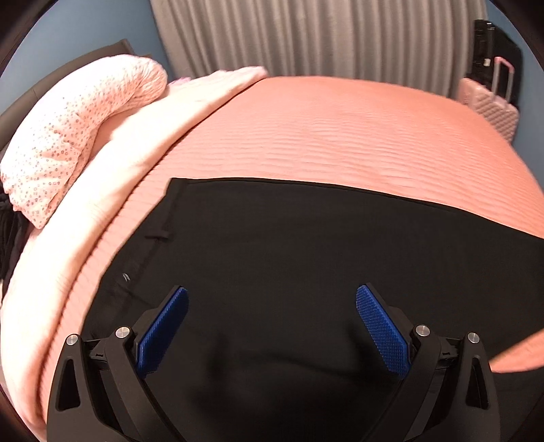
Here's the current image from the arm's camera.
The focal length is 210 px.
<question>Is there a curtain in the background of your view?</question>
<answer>Yes, there is.</answer>
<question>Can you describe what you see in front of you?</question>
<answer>A black cloth is spread over a bed with pinkish-orange bedding, with a dotted pillow on the left, a pale curtain behind, and two black gripper fingers with blue pads in the foreground.</answer>
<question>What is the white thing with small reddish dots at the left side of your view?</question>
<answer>A pillow</answer>
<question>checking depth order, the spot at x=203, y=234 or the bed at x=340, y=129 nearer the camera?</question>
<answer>the spot at x=203, y=234</answer>
